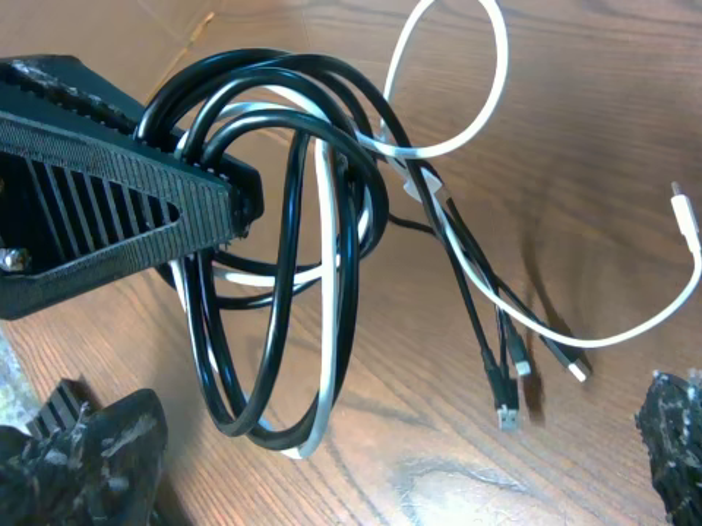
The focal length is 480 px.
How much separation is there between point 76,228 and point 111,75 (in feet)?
2.776

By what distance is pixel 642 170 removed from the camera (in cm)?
33.8

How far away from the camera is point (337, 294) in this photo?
112 mm

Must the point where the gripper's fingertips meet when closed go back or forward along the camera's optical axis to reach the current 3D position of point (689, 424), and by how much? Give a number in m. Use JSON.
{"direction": "back", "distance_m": 0.020}

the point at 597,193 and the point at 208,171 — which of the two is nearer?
the point at 208,171

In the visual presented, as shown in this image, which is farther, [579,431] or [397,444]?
[397,444]

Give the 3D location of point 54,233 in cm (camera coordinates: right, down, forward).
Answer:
(-8.1, -0.8, 13.7)

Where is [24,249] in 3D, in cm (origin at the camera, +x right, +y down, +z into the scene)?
(-8.8, -0.4, 13.5)

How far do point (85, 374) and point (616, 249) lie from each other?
622 mm

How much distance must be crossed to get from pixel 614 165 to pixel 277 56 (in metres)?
0.316

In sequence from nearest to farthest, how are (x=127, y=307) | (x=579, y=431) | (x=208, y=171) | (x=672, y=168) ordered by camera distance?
(x=208, y=171)
(x=579, y=431)
(x=672, y=168)
(x=127, y=307)

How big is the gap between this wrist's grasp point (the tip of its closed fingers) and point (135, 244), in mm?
86

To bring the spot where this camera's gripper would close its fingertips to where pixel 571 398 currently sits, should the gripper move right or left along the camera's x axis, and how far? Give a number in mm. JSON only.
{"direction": "right", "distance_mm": 138}

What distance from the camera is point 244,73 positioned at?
127 millimetres

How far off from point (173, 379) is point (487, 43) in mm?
490

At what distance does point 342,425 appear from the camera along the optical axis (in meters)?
0.390

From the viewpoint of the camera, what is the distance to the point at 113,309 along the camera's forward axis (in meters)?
0.655

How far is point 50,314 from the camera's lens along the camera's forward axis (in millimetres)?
741

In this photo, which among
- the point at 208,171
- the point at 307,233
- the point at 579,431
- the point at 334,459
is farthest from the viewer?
the point at 307,233

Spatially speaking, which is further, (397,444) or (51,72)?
(397,444)

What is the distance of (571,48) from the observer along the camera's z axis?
0.422 m

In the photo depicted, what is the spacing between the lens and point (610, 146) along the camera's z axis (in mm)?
361

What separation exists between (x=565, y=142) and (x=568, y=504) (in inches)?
10.85

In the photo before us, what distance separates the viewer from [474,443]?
32.6cm

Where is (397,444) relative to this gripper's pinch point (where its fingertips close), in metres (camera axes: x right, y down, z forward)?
(0.028, 0.103, 0.263)

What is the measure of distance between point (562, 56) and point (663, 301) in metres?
0.254

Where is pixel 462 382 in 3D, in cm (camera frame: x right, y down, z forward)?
(8.4, 8.9, 34.9)
